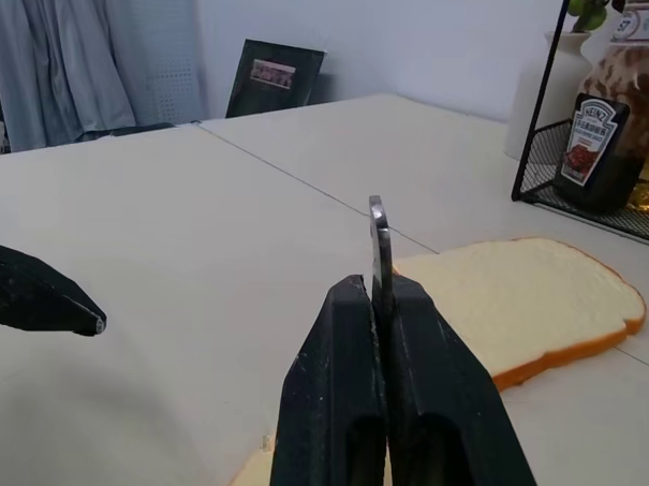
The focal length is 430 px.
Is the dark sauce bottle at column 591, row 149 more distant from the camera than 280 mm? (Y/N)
Y
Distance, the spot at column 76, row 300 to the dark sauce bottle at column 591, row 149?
395 mm
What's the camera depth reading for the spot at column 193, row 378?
204 mm
